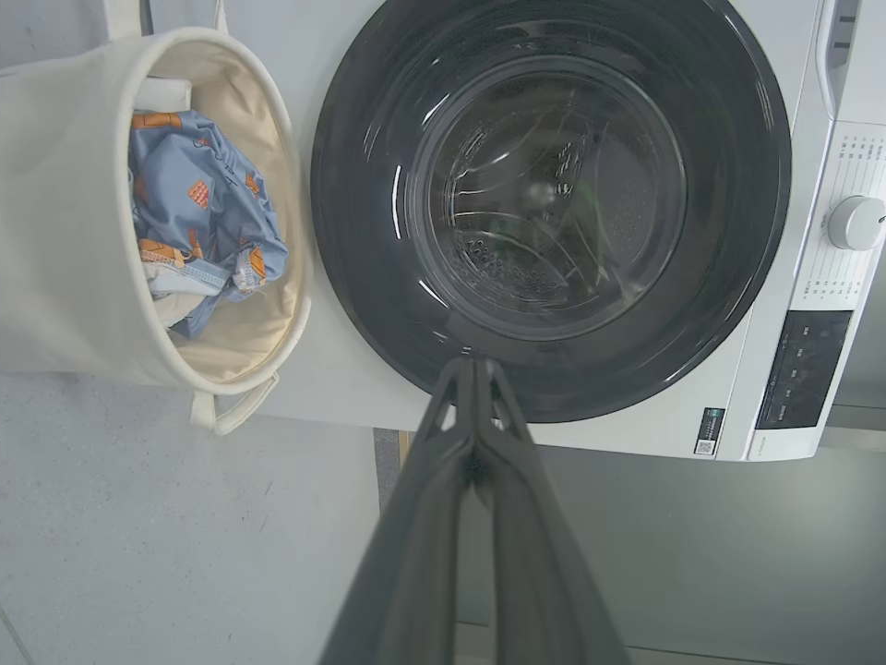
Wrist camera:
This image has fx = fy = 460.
Query: How about the white round dial, does it exceed 2.2 centimetres across? Reply YES or NO.
Result: YES
Query: how far between the dark control panel and the white round dial
Reply in plain English.
Result: In the real scene, the dark control panel and the white round dial are separated by 16.6 centimetres, point to point.
Query: What's the camera depth reading for the dark control panel? Reply in plain English.
Result: The distance between the lens and the dark control panel is 49.8 centimetres.
